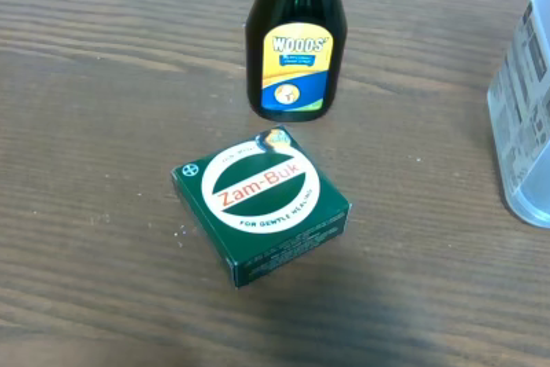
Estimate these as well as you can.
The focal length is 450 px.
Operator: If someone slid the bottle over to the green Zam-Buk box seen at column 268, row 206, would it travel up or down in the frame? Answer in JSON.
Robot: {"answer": "down"}
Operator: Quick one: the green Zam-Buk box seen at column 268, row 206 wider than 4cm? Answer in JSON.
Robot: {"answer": true}
